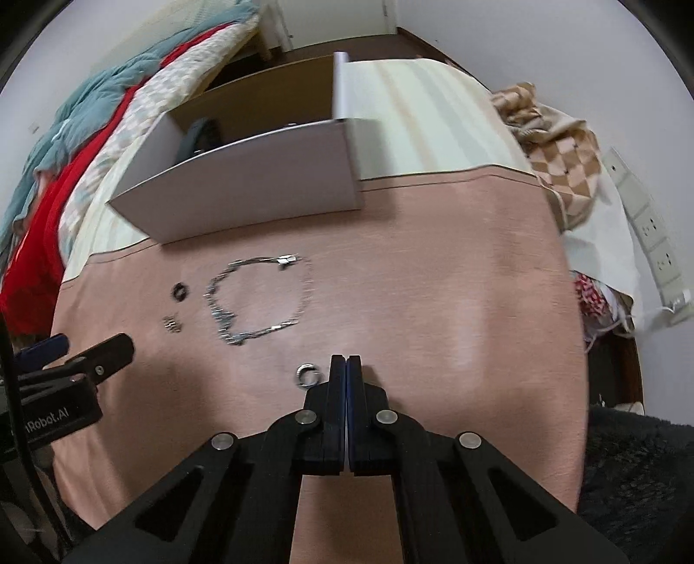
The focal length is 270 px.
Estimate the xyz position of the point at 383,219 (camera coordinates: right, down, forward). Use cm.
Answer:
(2.4, -4.8, 16.7)

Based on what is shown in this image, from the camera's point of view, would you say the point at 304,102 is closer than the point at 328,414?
No

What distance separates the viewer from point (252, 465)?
6.0 centimetres

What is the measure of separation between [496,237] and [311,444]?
0.513ft

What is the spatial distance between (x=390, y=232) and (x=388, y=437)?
4.86 inches

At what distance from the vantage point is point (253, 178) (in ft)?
0.458

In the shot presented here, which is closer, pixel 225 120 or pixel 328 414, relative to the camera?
pixel 328 414

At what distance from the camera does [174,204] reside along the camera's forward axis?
0.149 meters

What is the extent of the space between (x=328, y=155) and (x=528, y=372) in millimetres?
161

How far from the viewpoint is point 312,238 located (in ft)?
0.556

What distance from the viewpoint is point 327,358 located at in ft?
0.462

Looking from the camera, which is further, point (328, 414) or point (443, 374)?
point (443, 374)

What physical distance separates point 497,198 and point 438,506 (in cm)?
18.7

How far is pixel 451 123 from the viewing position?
7.65 inches

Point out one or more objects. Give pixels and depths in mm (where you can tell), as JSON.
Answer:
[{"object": "pink cloth", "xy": [433, 282], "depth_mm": 147}, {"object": "dark ring", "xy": [180, 291]}, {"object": "checkered fabric", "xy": [559, 139]}, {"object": "open cardboard box", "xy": [260, 191], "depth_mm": 150}, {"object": "silver ring", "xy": [306, 375]}, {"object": "silver chain bracelet", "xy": [260, 299]}]

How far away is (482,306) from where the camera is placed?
13.7 cm

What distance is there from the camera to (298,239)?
171 mm

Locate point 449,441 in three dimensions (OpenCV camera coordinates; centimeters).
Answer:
(3.2, 4.5, 6.9)
